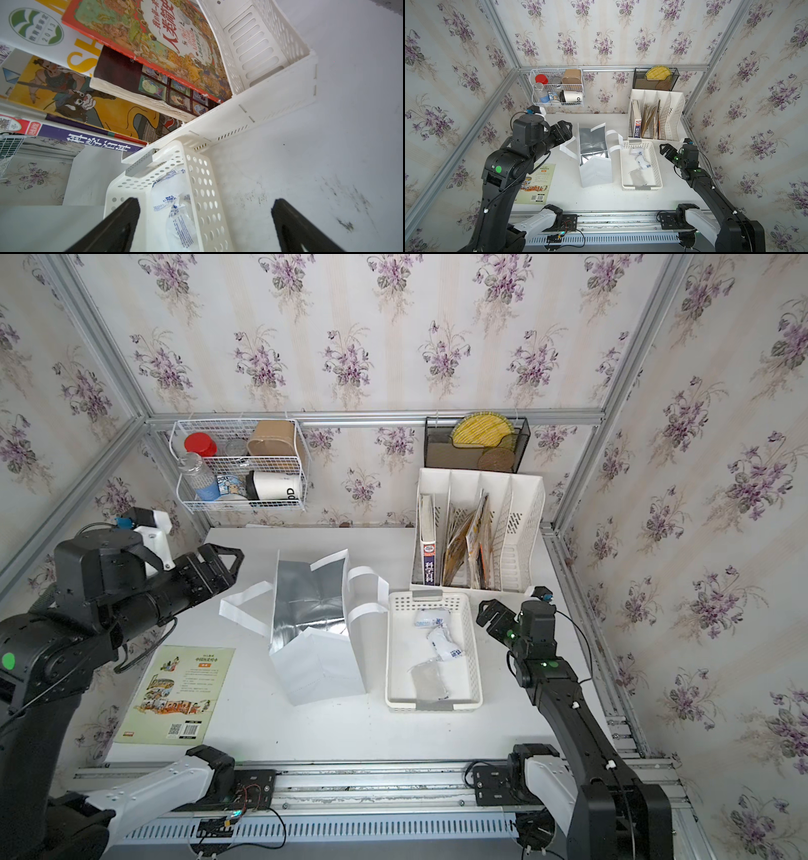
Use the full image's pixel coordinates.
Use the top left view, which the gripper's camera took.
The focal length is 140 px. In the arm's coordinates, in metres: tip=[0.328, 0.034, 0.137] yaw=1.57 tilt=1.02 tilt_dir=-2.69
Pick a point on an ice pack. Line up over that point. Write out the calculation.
Ice pack: pixel (174, 209)
Where the gripper would land: (258, 198)
Gap right in the image ≈ -0.121 m
Gap up in the image ≈ -0.018 m
Image right, in the arm's axes = (cos(yaw), sin(yaw)) = (cos(1.57), sin(1.57)) = (0.001, 1.000)
Image up, in the arm's axes = (-sin(yaw), cos(yaw)) = (-1.000, 0.001)
Move = gap right × image right + gap up × image up = -0.121 × (0.001, 1.000) + (-0.018) × (-1.000, 0.001) = (0.018, -0.121) m
New position = tip + move = (0.328, 0.034) + (0.018, -0.121) = (0.346, -0.087) m
Length of the move = √(0.018² + (-0.121)²) = 0.122 m
Lined up already (within 0.02 m)? 0.122 ≥ 0.02, so no
